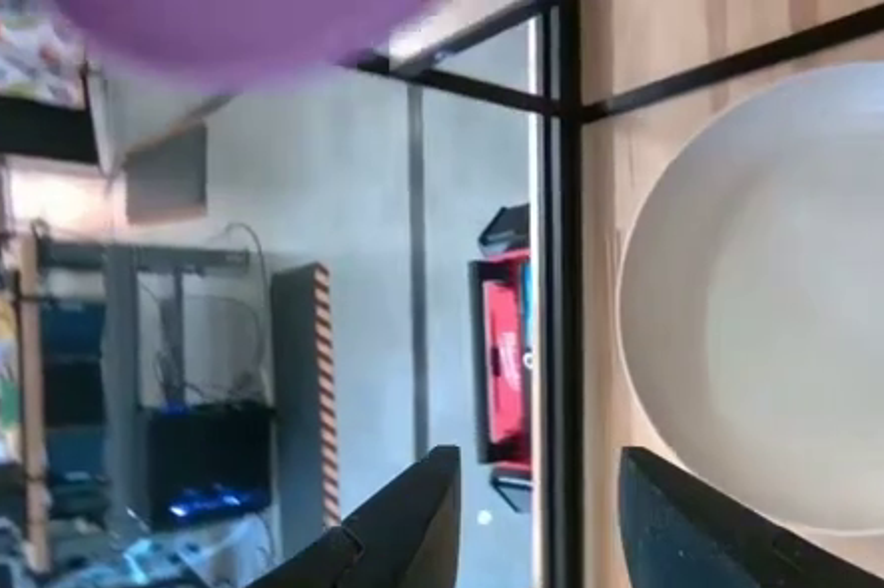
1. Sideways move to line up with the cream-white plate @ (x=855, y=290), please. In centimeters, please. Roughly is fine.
right: 15 centimeters
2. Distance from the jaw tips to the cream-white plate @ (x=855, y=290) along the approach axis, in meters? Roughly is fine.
approximately 0.19 meters
